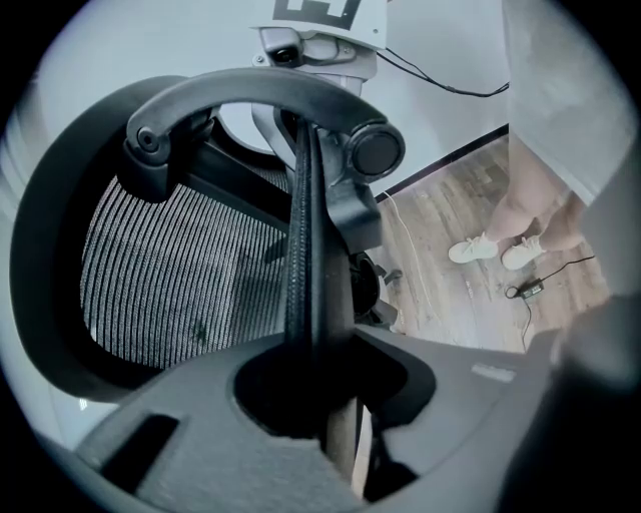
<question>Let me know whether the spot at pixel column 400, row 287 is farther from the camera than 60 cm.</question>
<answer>yes</answer>
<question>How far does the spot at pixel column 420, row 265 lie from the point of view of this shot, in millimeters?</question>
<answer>roughly 929 mm</answer>
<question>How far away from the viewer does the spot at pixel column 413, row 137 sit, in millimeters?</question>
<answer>roughly 823 mm</answer>
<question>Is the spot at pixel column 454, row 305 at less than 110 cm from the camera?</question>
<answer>yes</answer>
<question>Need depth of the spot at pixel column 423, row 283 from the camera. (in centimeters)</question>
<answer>roughly 88.7 cm</answer>
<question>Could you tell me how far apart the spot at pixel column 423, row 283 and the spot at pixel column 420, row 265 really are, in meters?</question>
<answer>roughly 0.125 m</answer>
